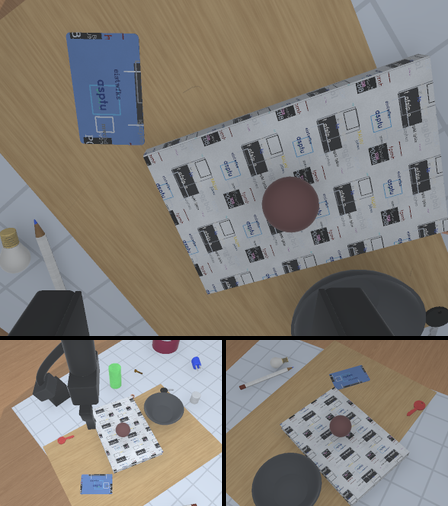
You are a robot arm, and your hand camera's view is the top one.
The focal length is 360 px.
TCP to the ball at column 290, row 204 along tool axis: 155mm
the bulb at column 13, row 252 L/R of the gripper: left
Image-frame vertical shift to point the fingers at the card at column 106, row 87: up
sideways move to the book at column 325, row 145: right 97mm
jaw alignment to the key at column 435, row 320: right 239mm / down 213mm
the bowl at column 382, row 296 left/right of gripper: right
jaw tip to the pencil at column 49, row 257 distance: 294mm
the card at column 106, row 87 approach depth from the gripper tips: 218mm
